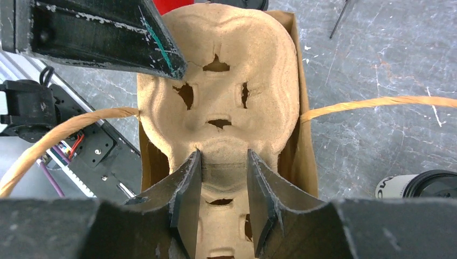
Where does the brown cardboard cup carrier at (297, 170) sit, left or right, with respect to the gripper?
I'd say right.

